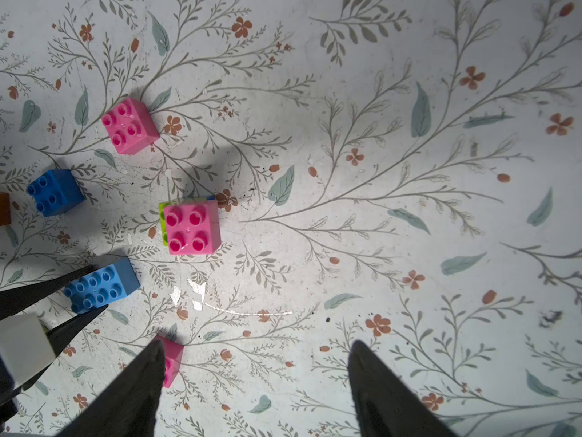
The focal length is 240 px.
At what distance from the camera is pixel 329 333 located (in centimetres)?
22.6

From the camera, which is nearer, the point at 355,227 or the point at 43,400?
the point at 355,227

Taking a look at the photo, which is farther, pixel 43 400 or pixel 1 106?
pixel 43 400

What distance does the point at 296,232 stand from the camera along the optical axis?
21.1cm

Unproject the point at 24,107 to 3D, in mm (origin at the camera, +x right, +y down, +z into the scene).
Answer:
(-256, -99, 201)

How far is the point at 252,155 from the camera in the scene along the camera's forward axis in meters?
0.201

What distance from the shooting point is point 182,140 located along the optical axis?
0.201 m

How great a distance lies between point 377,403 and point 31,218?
0.334 metres

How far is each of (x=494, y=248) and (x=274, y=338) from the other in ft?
0.619

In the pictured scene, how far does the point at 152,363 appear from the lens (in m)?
0.080

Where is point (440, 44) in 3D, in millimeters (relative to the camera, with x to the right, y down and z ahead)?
(101, -112, 181)

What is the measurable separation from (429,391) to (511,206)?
155mm

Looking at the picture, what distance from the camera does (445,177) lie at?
197 millimetres

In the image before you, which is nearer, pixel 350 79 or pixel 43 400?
pixel 350 79

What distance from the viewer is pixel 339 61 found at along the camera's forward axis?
18.5 cm

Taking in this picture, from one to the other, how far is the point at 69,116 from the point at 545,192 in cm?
38.9

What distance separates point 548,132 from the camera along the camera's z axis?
0.620 feet

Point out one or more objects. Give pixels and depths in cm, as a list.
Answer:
- pink brick [172, 361]: 22.0 cm
